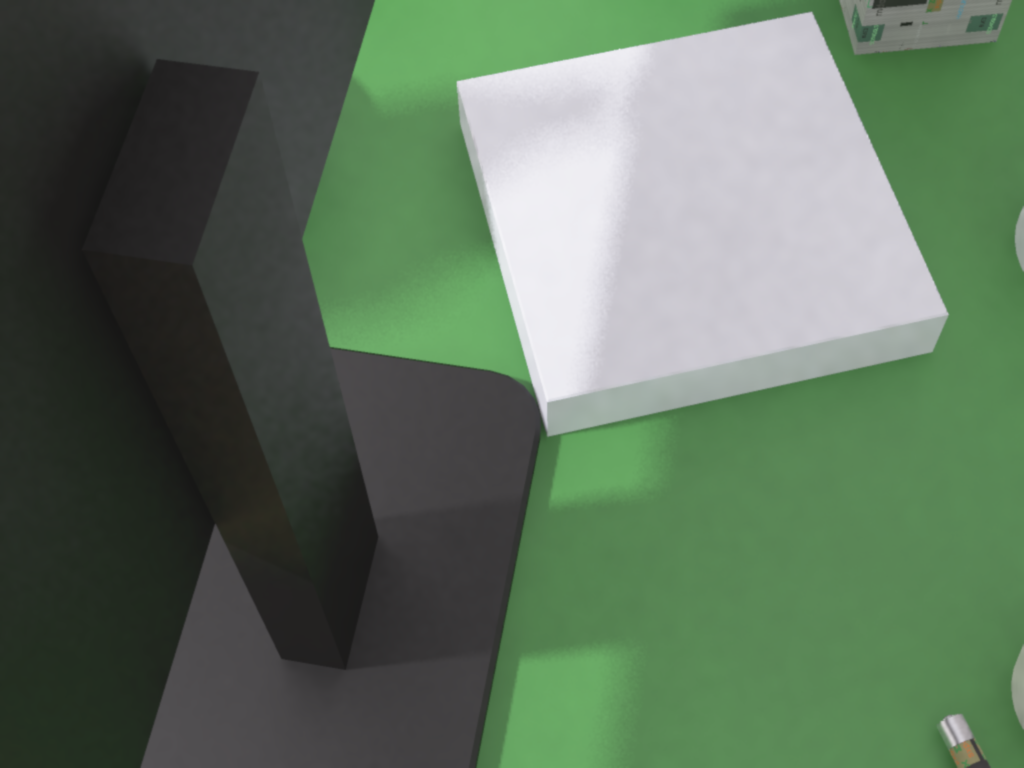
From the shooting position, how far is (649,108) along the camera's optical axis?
0.66m

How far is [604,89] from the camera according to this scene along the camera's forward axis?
66.1 cm

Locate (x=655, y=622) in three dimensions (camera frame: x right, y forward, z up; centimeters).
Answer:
(5.5, 57.0, -9.2)

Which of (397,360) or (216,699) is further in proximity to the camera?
(397,360)

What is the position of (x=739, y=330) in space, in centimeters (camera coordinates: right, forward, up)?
(9.2, 59.7, 2.2)

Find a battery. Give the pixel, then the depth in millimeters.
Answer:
(961, 742), 534 millimeters

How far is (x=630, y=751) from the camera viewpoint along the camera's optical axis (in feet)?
1.79

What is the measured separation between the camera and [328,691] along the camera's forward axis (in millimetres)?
549

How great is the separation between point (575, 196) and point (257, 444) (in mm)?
275

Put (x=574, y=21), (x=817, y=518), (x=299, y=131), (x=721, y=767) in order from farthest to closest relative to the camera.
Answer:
1. (x=574, y=21)
2. (x=817, y=518)
3. (x=721, y=767)
4. (x=299, y=131)

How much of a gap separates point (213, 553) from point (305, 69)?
20.2cm

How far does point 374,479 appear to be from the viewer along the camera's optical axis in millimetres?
592

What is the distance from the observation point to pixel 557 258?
0.62 meters

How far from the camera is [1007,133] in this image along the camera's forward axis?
68.2 cm

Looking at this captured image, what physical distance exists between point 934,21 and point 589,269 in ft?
0.72

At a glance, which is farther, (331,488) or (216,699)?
(216,699)

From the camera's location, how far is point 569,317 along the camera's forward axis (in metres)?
0.60

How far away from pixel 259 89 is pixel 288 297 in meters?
0.07
